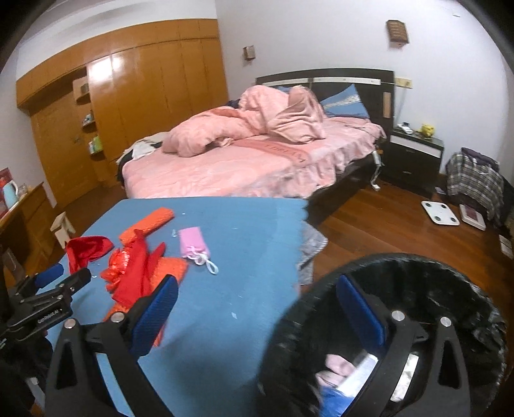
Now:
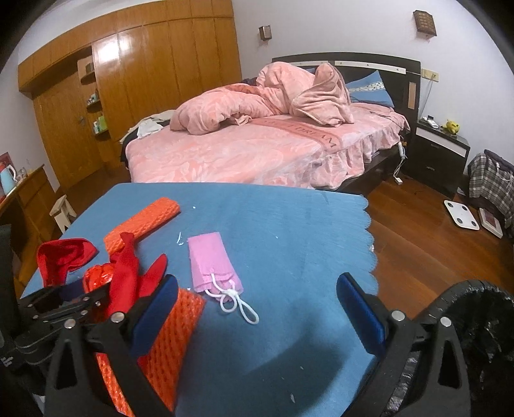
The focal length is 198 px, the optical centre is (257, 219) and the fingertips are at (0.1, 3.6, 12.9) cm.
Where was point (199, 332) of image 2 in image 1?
[183, 281]
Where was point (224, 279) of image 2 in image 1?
[199, 250]
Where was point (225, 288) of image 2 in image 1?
[199, 254]
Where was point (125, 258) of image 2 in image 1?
[137, 245]
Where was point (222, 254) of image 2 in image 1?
[199, 238]
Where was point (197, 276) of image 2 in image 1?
[183, 248]
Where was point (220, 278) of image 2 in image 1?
[197, 249]
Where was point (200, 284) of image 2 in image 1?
[185, 252]
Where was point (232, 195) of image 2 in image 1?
[210, 204]
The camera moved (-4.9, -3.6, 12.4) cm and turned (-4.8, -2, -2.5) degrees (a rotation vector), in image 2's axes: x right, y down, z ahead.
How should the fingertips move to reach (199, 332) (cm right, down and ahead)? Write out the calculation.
Match in image 1: (183, 281)
Lens distortion: too large to triangulate
Depth ≈ 14.9 cm
Right of the camera ≈ -5.2 cm
Down from the camera ≈ 10.1 cm
From the fingertips = (right, down, depth) - fingertips = (-5.2, 10.1, 14.9) - (0.1, 3.6, 12.9) = (-5.3, 6.5, 2.0) cm
Is that point where the fingertips would close? no
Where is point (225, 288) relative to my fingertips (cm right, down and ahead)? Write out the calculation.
Match in image 1: (199, 254)
Lens distortion: small
Corrected for the turn = (199, 254) rotated by (4.8, 2, 2.5) degrees = (206, 235)
Shift in y = 235 - 288 = -53 px
Pixels from centre = 235 - 219 = 16 px
Depth = (focal length * move down - pixels from centre * move ahead) / shift = (198 * (-3.6) - 16 * 12.4) / (-53) = (-712.8 - 198.4) / (-53) = -911.2 / (-53) = 17.2 cm
Right of the camera ≈ -2.9 cm
Down from the camera ≈ 6.4 cm
From the fingertips = (right, down, depth) - fingertips = (-2.9, 6.4, 17.2) - (0.1, 3.6, 12.9) = (-3.0, 2.8, 4.3) cm
Is that point where the fingertips would close? no
